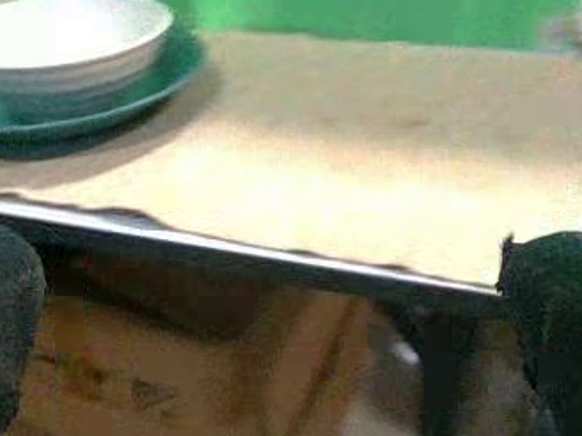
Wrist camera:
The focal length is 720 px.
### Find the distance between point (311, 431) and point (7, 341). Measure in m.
roughly 0.783 m

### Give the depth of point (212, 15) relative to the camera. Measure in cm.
Maybe 63.6 cm.

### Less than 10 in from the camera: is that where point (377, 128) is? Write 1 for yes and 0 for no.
0

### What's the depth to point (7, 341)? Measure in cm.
I'd say 8.4 cm.

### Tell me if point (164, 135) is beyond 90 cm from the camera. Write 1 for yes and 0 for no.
0

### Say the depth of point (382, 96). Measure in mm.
The depth is 505 mm.

